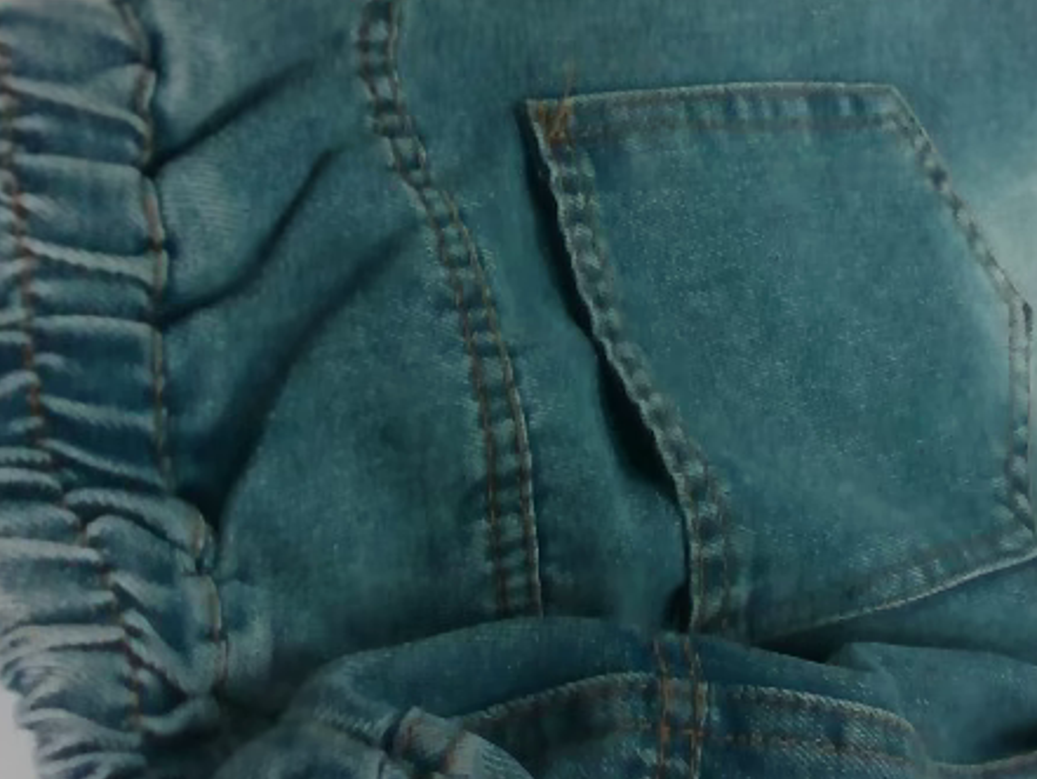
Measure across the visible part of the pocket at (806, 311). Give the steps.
True size ~ 11.4 cm
Edges: (736, 86), (898, 602)
Size in the image = sqrt((898 - 736)**2 + (602 - 86)**2) = 541 px
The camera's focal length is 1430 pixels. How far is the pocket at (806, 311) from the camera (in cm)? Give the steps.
Distance = focal length * true size / size in the image = 1430 * 11.4 / 541 = 30.1 cm
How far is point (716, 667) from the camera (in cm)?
24.4
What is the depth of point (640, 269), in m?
0.285
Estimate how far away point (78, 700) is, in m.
0.204
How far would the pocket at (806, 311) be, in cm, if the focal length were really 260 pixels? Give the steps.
Distance = focal length * true size / size in the image = 260 * 11.4 / 541 = 5.5 cm
